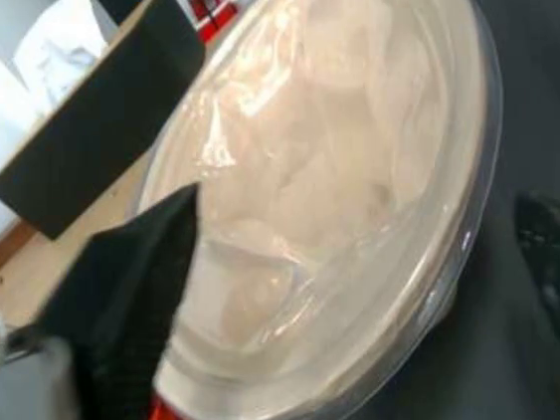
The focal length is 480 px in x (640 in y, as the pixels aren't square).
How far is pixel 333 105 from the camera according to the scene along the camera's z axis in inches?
8.54

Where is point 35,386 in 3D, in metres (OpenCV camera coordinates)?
(-0.037, 0.020, 0.076)

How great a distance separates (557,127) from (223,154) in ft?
0.505

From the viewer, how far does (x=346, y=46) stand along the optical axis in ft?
0.706

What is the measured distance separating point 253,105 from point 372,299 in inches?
5.63

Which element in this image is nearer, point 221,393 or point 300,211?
point 221,393

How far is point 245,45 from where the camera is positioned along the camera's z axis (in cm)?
26.3

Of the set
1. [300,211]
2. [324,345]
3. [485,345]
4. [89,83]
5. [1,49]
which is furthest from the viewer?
[1,49]

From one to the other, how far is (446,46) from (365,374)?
0.288 ft

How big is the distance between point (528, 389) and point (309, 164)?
11.4cm

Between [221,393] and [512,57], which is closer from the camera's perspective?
[221,393]

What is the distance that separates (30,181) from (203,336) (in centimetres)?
41.4

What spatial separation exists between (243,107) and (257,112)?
0.014 m

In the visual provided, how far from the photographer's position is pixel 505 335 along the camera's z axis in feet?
0.535

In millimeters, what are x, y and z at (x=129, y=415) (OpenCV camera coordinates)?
(-27, 28, 91)

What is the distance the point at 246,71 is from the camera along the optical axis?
0.260 m

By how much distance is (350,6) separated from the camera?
215 mm

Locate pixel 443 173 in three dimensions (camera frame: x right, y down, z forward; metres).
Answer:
(0.045, -0.008, 0.130)

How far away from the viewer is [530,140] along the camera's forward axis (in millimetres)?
195

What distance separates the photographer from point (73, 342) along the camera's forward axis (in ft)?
0.273

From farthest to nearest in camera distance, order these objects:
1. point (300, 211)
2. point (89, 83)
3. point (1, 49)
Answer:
point (1, 49), point (89, 83), point (300, 211)

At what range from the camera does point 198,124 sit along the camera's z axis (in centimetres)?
25.7

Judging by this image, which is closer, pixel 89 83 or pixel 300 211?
pixel 300 211
